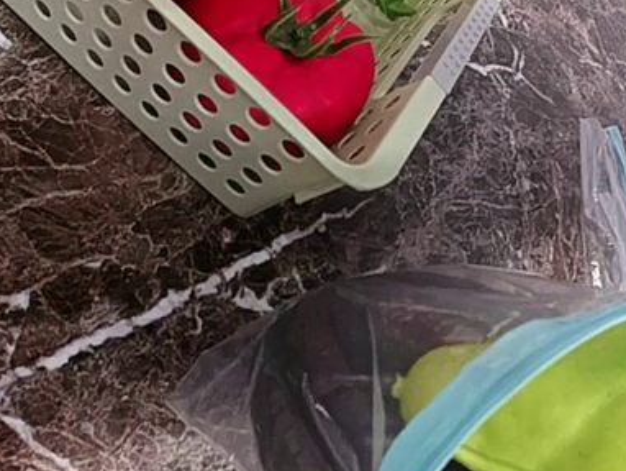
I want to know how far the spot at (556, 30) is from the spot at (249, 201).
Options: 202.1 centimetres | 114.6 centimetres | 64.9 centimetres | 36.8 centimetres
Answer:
36.8 centimetres
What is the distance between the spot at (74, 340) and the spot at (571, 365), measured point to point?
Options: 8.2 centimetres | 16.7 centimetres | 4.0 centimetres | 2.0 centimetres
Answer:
16.7 centimetres
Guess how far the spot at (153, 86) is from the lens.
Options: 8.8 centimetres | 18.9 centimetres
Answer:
18.9 centimetres
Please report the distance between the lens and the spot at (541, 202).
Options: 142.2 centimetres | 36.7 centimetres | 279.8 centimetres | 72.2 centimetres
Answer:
36.7 centimetres
